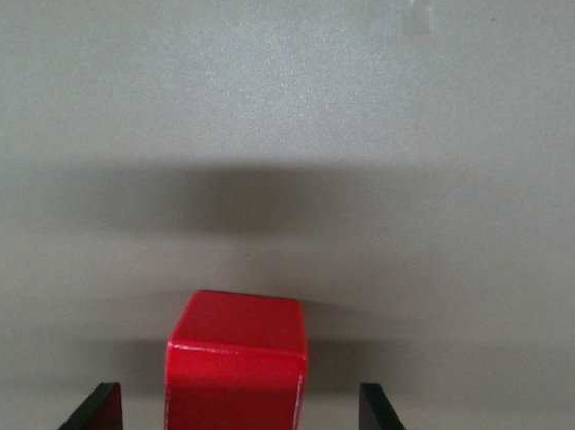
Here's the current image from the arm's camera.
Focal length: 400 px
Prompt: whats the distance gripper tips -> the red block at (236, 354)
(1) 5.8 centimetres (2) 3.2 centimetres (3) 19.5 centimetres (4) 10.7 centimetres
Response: (2) 3.2 centimetres

